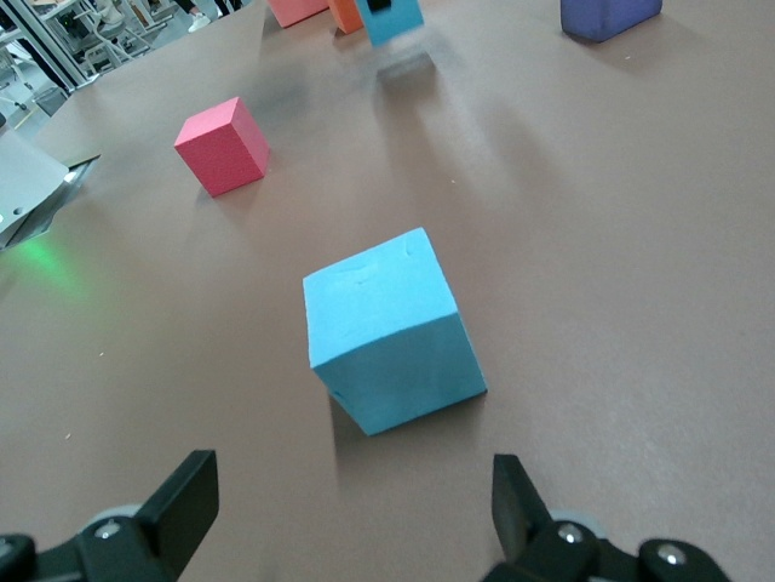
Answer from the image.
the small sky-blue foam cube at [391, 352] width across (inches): 2.5
